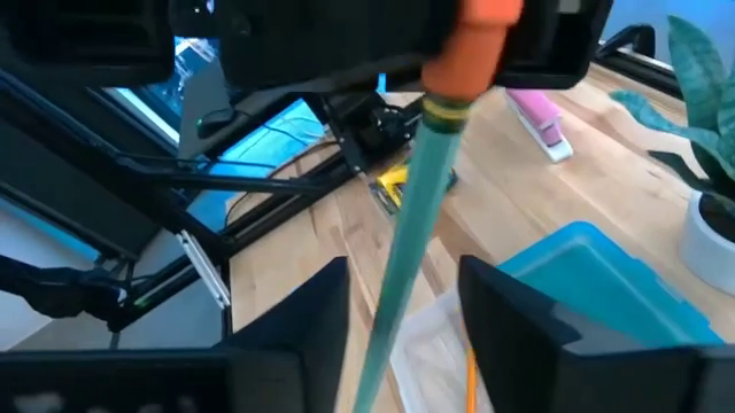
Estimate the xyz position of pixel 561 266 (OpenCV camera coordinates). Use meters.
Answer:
(0.216, 0.069, 0.428)

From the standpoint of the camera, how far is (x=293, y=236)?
0.685 meters

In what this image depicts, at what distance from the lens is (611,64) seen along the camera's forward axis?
1.913 feet

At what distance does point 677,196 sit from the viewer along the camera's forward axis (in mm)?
419

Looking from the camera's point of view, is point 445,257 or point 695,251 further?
point 445,257

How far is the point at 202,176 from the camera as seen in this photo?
61.3 cm

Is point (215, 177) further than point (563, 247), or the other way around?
point (215, 177)

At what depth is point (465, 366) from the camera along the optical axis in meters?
0.411

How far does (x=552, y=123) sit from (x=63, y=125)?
2.224 ft

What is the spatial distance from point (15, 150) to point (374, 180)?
2338mm

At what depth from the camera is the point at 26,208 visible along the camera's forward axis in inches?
80.29

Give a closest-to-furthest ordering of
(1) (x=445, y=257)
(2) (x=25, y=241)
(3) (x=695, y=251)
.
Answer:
(3) (x=695, y=251), (1) (x=445, y=257), (2) (x=25, y=241)

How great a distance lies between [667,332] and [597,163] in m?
0.229

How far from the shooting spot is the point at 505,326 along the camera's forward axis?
7.6cm

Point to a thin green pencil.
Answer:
(419, 196)

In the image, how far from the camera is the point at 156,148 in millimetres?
2647

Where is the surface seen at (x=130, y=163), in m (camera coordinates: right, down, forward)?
(-0.380, -0.069, 0.576)

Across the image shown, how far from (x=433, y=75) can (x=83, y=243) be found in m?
2.884
